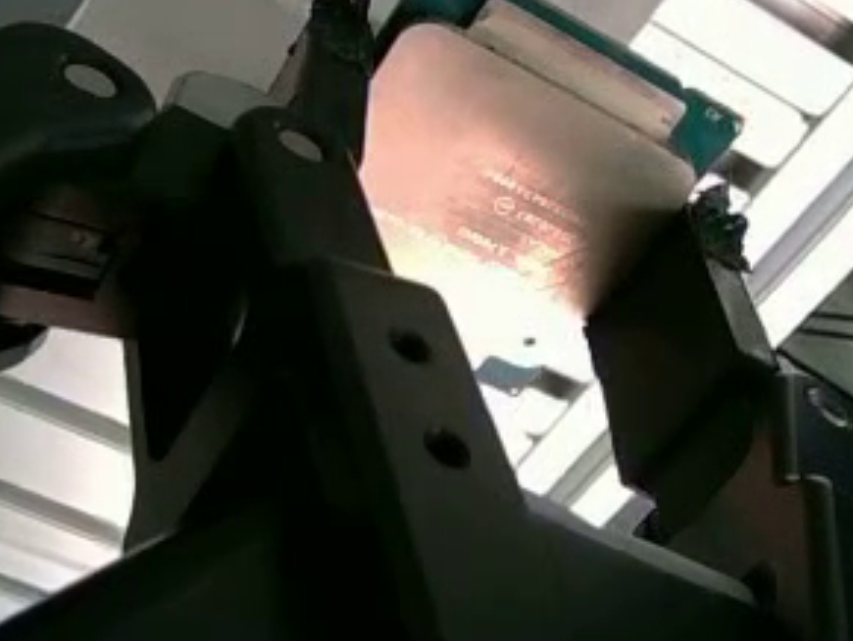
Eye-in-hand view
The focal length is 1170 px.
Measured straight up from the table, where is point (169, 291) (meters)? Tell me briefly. Measured up from the table, point (169, 291) is at 0.15 m.
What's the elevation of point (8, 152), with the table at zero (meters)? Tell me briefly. Measured up from the table, point (8, 152) is at 0.16 m.
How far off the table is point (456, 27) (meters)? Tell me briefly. Point (456, 27) is 0.12 m above the table.
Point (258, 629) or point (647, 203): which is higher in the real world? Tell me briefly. The one that's higher is point (258, 629).
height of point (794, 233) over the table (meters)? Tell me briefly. Measured up from the table, point (794, 233) is at 0.00 m.
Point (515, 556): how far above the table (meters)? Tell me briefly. Measured up from the table, point (515, 556) is at 0.19 m.
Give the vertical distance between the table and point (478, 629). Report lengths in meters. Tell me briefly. Measured up from the table, point (478, 629) is at 0.20 m.
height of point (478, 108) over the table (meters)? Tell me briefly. Measured up from the table, point (478, 108) is at 0.12 m.
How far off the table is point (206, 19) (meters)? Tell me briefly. Measured up from the table, point (206, 19) is at 0.00 m.
